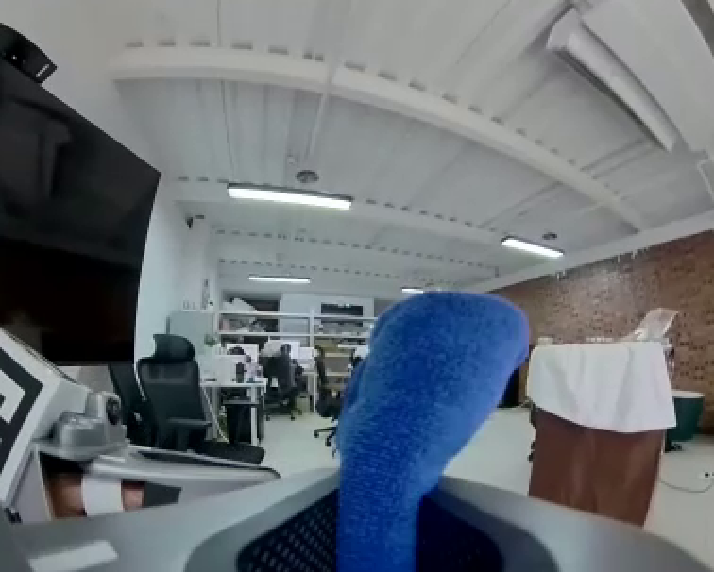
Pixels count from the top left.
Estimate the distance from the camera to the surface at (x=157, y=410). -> 4.2 ft
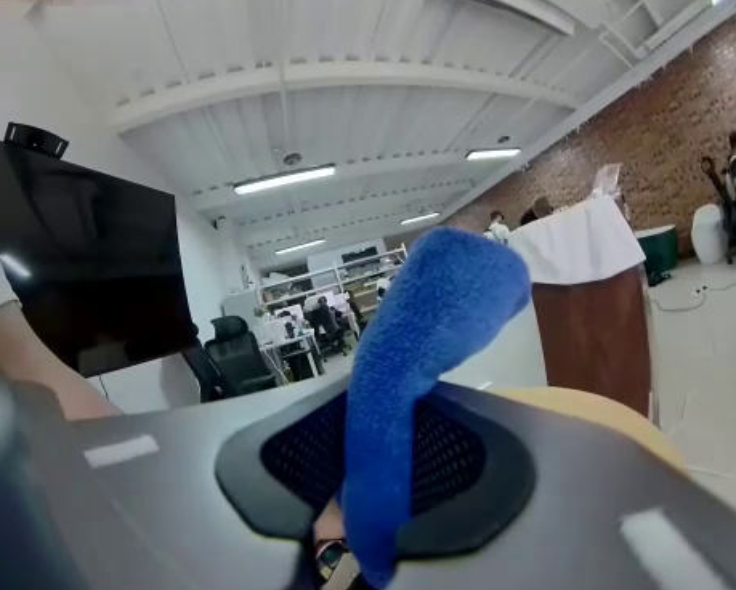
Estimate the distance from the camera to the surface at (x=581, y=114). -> 7.2 ft
